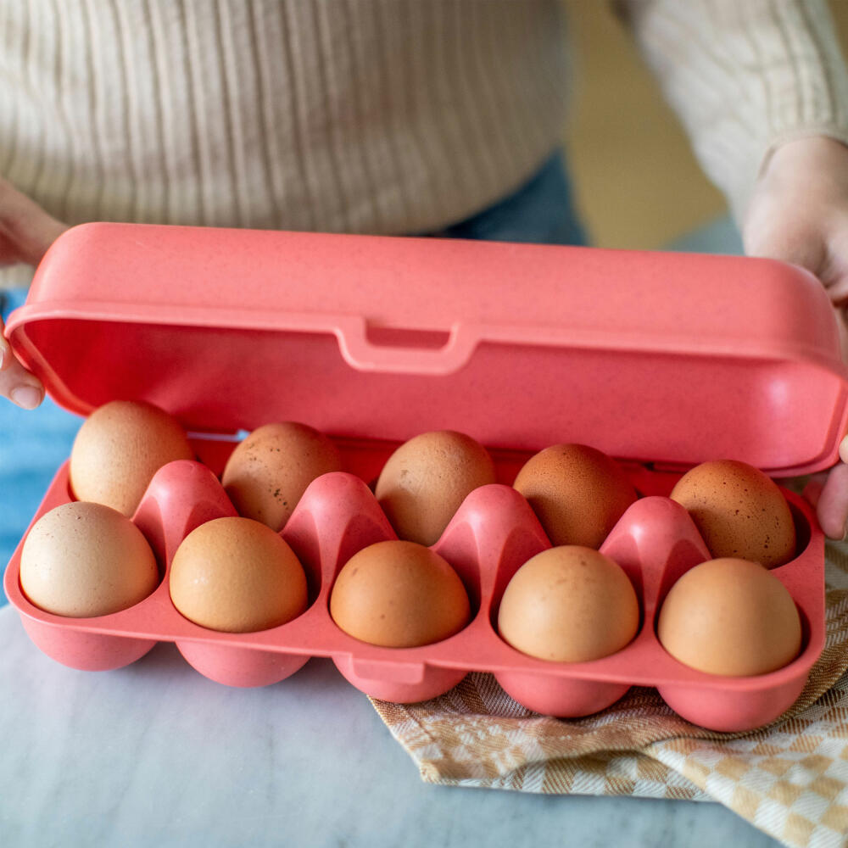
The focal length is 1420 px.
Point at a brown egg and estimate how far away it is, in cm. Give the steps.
Position in the image: (730, 620)
Opposite edges: (661, 610), (800, 630)
Apparent span = sqrt((800 - 661)**2 + (630 - 610)**2) = 140 px
Real span ~ 4.4 cm
Depth = focal length * real span / apparent span = 1420 * 4.4 / 140 = 44.6 cm
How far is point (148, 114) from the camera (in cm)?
58.7
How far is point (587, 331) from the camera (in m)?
0.463
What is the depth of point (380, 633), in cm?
45.4
